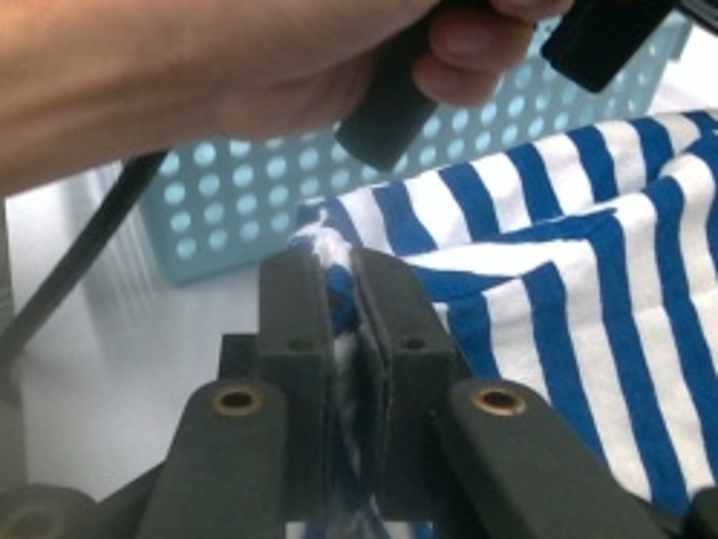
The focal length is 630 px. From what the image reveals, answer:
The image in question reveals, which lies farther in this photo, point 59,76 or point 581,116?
point 581,116

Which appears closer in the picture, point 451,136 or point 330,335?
point 330,335

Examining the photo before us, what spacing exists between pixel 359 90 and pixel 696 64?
35.4 cm

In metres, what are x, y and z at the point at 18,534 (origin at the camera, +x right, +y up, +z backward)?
(-0.030, -0.024, -0.052)

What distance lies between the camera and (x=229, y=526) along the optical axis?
5.2 centimetres

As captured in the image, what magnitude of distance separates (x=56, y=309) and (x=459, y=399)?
0.867 feet

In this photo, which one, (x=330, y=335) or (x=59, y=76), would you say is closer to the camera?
(x=330, y=335)

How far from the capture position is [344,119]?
208 millimetres

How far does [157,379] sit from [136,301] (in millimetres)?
50

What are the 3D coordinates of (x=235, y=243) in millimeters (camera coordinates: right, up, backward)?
(-59, 12, -291)

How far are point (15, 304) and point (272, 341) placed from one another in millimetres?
269

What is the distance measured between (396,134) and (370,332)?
0.130 metres

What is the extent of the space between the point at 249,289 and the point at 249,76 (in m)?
0.143

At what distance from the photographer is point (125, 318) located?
282 mm

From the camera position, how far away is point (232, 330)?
10.91 inches

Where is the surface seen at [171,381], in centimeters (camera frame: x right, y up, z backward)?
(-7.9, -4.8, -25.7)

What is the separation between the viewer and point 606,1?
0.604 ft

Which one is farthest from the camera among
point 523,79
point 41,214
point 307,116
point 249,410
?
point 41,214

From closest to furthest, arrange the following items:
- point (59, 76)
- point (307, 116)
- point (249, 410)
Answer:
point (249, 410) → point (59, 76) → point (307, 116)

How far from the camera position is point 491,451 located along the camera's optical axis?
65mm

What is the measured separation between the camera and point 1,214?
4.652 feet

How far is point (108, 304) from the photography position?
289 mm

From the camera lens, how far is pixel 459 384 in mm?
77
